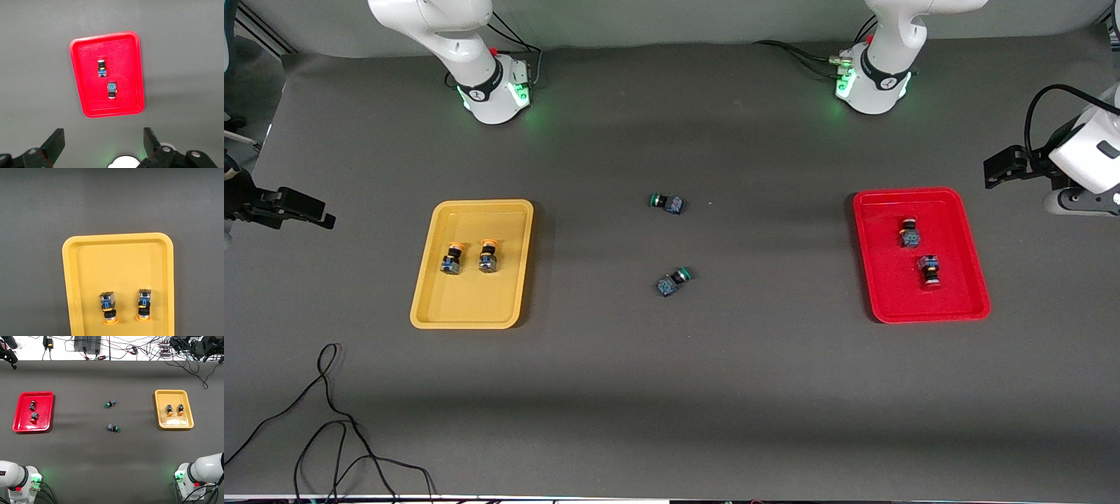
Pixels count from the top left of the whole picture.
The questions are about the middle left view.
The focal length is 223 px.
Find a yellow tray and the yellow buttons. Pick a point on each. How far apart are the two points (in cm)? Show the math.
Yellow tray: pixel (121, 258), depth: about 55.6 cm
Yellow buttons: pixel (108, 307), depth: about 53.9 cm
Offset in the image plane: about 12.3 cm
Depth offset = 55.6 - 53.9 = 1.7 cm
Distance = sqrt(offset in the image plane^2 + depth offset^2) = sqrt(12.3^2 + 1.7^2) = 12.4 cm
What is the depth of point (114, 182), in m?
0.523
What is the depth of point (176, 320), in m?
0.578
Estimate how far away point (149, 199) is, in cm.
52.4
